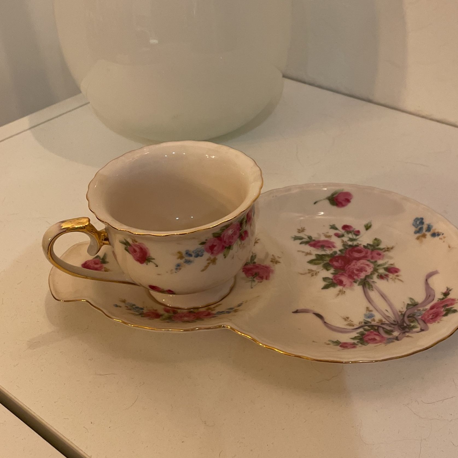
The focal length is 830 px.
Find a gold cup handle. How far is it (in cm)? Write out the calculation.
Position in the image: (92, 249)
Endpoints: (49, 227), (133, 284)
Span in pixels = sqrt((133 - 49)**2 + (284 - 227)**2) = 102 px
True span ~ 4.8 cm
Depth = focal length * true span / span in pixels = 830 * 4.8 / 102 = 39.1 cm
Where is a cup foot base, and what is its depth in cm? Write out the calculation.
Position in the image: (194, 297)
Endpoints: (157, 302), (231, 290)
Span in pixels = sqrt((231 - 157)**2 + (302 - 290)**2) = 75 px
True span ~ 3.7 cm
Depth = focal length * true span / span in pixels = 830 * 3.7 / 75 = 40.9 cm
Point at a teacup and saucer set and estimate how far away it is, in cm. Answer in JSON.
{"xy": [266, 257], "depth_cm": 44.2}
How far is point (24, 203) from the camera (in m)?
0.511
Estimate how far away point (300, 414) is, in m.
0.373
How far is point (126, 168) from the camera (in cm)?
41.0
